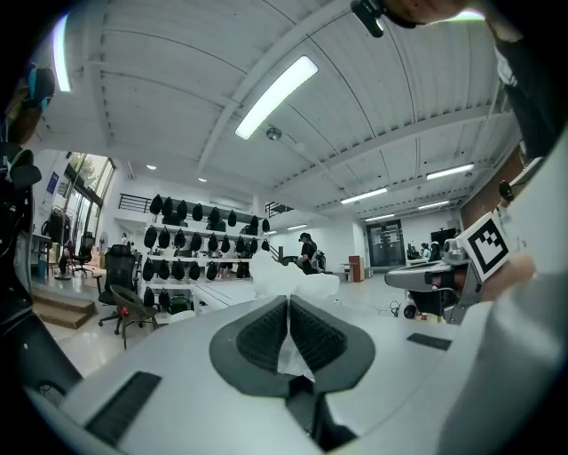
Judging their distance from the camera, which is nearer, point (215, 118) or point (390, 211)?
point (215, 118)

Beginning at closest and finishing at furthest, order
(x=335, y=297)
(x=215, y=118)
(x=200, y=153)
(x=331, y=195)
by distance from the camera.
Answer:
(x=215, y=118) → (x=200, y=153) → (x=335, y=297) → (x=331, y=195)

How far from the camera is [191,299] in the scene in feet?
5.664

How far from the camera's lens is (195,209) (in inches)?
67.99

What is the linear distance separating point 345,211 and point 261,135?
4.029m

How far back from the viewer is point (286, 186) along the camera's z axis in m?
3.247

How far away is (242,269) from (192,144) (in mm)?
2366

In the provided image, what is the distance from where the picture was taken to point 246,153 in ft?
7.409

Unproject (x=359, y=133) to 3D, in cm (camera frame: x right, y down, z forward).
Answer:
(119.1, -155.2, 174.0)

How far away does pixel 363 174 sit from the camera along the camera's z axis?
9.271ft

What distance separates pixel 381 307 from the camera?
206.7 centimetres

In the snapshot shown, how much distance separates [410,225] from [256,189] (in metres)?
5.921

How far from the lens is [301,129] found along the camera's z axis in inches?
69.96

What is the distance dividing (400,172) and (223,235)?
159.98 inches

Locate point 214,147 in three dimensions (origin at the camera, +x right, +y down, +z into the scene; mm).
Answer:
(-1277, -1474, 2009)

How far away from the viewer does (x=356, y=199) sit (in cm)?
314.3

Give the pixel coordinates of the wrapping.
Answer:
[293, 278]

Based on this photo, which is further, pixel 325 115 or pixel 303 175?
pixel 303 175
